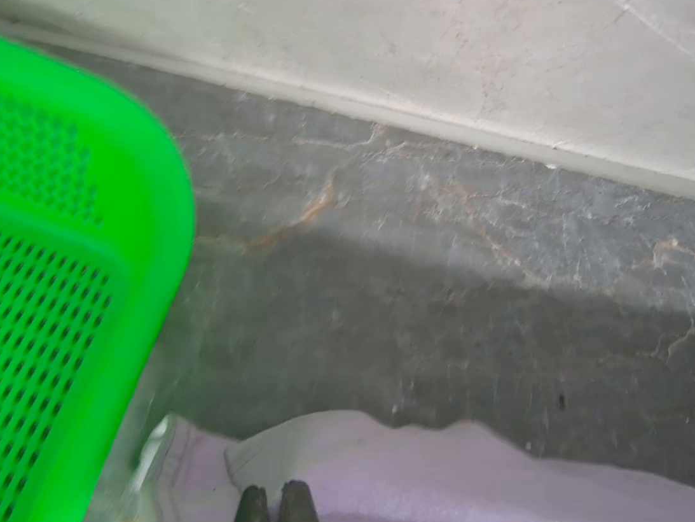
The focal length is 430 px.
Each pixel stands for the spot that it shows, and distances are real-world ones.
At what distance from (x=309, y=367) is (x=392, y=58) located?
0.729 feet

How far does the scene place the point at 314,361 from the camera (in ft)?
0.842

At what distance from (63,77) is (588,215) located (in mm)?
366

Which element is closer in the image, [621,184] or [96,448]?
[96,448]

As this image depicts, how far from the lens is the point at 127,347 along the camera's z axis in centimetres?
14.3

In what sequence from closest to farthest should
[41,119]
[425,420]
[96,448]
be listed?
1. [96,448]
2. [41,119]
3. [425,420]

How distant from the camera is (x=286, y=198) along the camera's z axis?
292 millimetres

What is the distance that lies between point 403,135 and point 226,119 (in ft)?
0.445

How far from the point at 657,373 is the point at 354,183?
9.47 inches

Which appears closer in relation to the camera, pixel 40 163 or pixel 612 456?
pixel 40 163

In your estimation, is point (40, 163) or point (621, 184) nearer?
point (40, 163)

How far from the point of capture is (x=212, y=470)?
209 millimetres

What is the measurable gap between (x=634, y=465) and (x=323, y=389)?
0.667 feet

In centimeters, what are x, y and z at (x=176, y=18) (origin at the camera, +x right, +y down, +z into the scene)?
(-12.7, -16.6, 30.2)

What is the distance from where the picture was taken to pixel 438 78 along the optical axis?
348mm

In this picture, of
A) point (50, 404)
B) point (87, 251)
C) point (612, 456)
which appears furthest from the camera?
point (612, 456)

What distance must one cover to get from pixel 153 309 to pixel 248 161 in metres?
0.165

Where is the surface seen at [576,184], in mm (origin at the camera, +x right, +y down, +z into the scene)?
(176, -55, 377)

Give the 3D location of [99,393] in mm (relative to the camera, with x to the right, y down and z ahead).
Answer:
(-86, 43, 134)

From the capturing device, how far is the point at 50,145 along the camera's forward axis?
0.184 metres

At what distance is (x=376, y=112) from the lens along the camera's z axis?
0.343 meters

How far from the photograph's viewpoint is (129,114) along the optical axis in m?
0.170

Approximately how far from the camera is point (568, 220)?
1.180 ft
